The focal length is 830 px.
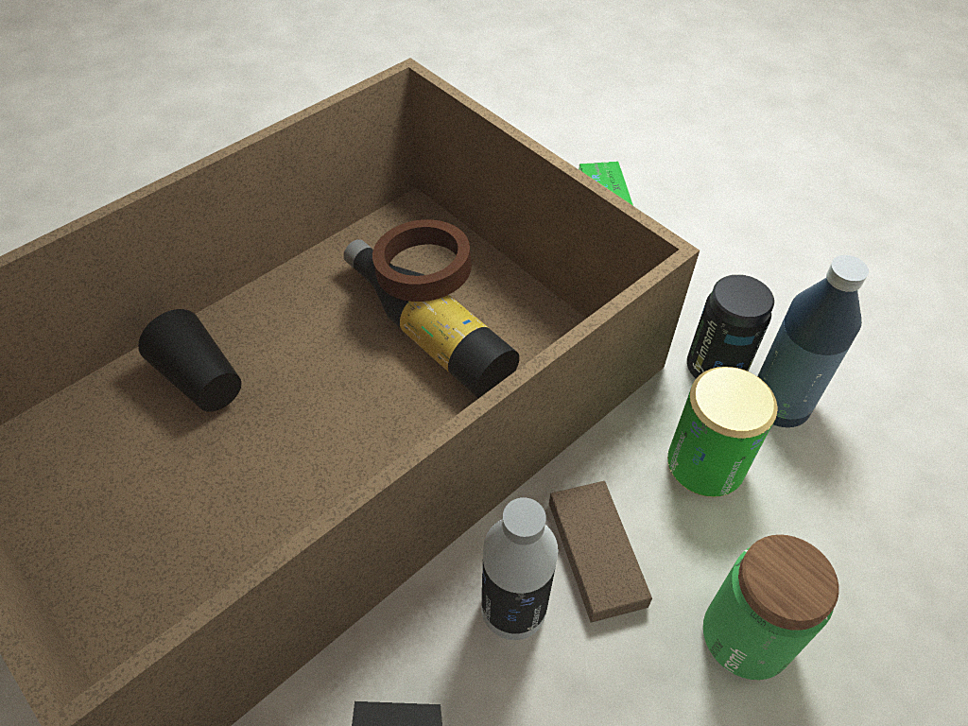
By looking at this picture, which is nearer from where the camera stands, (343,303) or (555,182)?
(555,182)

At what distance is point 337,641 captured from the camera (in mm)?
687

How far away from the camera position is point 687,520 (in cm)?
76.0

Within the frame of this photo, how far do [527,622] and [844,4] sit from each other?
1.152 metres

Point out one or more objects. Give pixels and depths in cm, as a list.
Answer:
- jar (731, 324): 77.4 cm
- can (720, 430): 69.2 cm

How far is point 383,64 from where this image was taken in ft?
3.930

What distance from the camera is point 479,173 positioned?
907 millimetres

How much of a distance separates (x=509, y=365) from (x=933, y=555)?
1.380ft

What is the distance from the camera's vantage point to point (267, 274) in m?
0.937

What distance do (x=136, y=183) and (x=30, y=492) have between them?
0.435 meters

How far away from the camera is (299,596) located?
1.940 ft

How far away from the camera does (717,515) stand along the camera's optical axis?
76.3 centimetres

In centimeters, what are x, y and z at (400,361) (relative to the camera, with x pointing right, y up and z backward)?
(-8.7, 0.1, -86.4)

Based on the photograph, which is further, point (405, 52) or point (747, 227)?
point (405, 52)

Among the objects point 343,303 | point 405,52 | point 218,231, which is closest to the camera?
point 218,231

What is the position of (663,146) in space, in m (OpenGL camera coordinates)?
(0.236, 0.285, -1.093)

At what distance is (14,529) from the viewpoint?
741 mm

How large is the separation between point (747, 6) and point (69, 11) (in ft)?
3.448
